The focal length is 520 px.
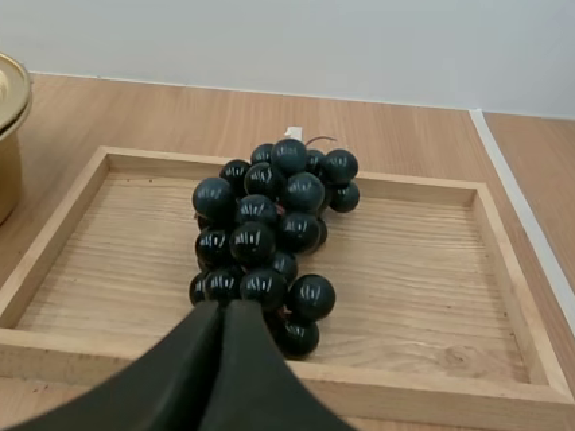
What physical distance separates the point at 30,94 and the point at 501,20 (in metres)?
0.363

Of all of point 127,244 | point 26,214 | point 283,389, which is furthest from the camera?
point 26,214

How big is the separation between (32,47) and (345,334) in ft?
1.288

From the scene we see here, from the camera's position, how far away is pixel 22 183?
13.80 inches

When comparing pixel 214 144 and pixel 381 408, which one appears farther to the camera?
pixel 214 144

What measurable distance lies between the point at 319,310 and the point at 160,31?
0.321 metres

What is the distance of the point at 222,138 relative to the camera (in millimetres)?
412

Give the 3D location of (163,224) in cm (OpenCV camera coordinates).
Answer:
(-7.5, 0.5, 31.5)

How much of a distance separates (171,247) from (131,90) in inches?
8.70

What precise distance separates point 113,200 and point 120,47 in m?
0.196

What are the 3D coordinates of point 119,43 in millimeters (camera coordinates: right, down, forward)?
(-151, -154, 458)

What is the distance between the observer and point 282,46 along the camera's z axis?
1.476 feet

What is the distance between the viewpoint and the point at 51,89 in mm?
458

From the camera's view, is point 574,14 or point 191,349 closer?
point 191,349

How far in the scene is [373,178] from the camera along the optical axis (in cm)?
34.1

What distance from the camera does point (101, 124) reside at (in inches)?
16.41

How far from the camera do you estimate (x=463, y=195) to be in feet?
1.125

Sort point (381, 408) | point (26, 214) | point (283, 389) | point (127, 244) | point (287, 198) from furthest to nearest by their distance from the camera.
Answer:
point (26, 214) → point (127, 244) → point (287, 198) → point (381, 408) → point (283, 389)

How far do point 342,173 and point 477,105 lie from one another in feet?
0.786

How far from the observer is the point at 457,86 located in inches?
18.25

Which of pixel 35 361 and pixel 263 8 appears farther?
pixel 263 8

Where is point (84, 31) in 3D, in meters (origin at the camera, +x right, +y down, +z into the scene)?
(-0.181, -0.164, 0.452)

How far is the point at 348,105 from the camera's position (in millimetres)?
470
